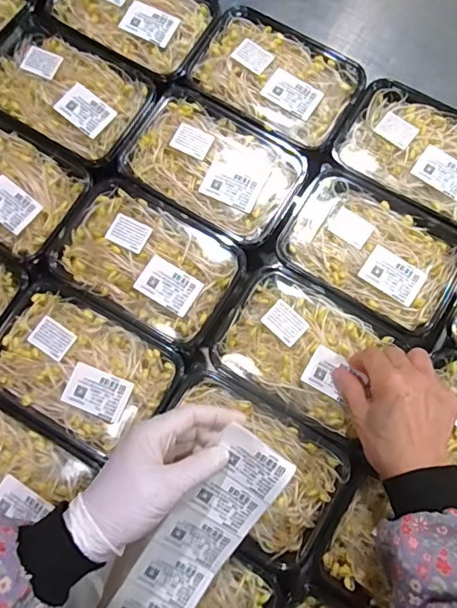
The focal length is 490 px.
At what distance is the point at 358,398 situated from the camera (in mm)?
426

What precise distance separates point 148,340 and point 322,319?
0.17 m

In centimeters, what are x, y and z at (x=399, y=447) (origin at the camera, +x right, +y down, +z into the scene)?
(13.5, 11.3, 37.8)

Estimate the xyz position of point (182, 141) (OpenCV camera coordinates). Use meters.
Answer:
(-0.048, -0.176, 0.536)

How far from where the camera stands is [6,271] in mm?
532

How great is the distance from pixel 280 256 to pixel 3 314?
0.28 m

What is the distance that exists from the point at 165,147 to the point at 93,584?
42.8 cm

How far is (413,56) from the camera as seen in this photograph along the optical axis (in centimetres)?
61.2

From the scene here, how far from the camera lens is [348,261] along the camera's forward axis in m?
0.50

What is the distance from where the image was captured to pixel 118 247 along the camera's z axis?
20.42 inches

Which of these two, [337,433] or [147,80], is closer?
[337,433]

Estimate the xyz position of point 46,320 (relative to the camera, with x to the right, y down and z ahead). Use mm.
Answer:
(-179, 16, 509)

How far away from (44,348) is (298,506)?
0.29 meters

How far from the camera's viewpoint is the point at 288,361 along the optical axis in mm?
484

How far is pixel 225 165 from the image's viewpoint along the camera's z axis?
0.53 metres

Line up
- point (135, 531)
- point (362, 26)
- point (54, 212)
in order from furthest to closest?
point (362, 26)
point (54, 212)
point (135, 531)

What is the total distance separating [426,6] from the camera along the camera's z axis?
0.63 meters

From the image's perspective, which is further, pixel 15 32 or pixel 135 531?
pixel 15 32

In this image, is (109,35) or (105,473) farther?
(109,35)

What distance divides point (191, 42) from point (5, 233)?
0.30 m

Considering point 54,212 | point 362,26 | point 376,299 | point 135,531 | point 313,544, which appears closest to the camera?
point 135,531

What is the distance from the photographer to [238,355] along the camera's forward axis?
0.50 meters

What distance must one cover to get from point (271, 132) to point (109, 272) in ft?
0.76
